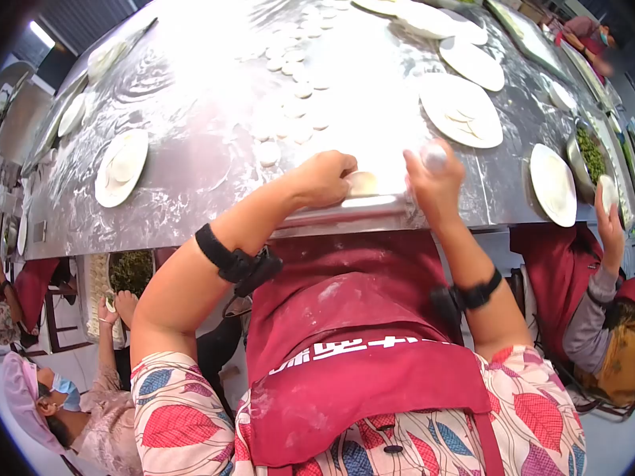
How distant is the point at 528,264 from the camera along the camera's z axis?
0.474 metres

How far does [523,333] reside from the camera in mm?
238

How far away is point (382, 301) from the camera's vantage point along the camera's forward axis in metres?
0.327

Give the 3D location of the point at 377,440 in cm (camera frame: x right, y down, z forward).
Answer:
(4.5, 16.0, 13.8)

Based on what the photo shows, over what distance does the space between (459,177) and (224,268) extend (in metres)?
0.288

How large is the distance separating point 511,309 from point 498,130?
34.6cm

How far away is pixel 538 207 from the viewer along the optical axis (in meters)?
0.343

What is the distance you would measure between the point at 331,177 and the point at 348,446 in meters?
0.268

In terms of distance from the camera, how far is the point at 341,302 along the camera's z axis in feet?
1.096

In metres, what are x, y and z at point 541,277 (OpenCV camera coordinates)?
(0.576, 0.096, 0.420)

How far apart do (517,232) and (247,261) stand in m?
0.713

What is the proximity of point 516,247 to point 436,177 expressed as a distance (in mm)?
537

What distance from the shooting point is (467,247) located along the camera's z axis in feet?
0.903

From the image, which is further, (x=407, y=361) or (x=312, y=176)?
(x=312, y=176)

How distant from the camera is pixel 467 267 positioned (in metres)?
0.273

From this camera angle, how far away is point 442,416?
0.508 ft

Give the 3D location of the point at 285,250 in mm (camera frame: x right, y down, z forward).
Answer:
(-56, 22, 426)

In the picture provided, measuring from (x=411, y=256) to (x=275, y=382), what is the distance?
0.998ft

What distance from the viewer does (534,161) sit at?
344mm
